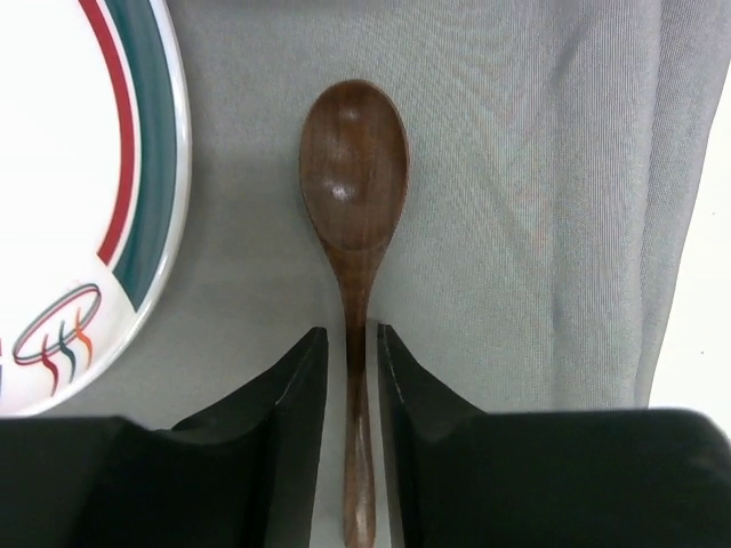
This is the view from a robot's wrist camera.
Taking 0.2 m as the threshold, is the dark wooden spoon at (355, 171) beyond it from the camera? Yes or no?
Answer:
no
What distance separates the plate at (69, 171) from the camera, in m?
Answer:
0.140
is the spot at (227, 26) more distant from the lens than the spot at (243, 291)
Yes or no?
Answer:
no
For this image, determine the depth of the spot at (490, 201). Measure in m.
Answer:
0.144
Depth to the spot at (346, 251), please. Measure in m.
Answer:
0.140
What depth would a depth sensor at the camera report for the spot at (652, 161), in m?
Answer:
0.140
